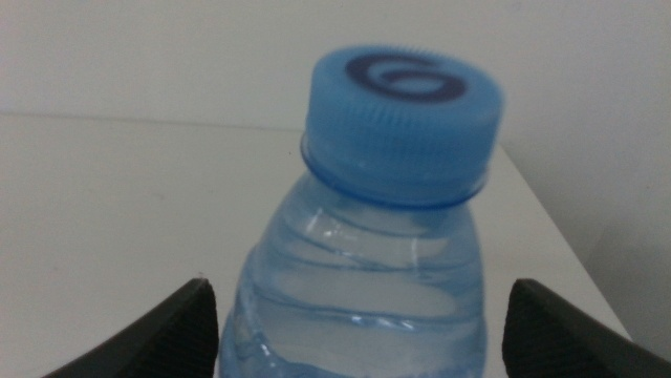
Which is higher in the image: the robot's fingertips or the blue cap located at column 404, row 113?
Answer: In the image, the blue cap located at column 404, row 113 appears higher than the robot's fingertips.
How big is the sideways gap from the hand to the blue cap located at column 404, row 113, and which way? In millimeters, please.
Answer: 47 mm right, approximately.
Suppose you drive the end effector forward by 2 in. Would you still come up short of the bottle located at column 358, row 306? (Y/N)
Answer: Y
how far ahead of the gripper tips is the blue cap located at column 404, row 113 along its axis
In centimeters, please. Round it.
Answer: Approximately 27 cm.
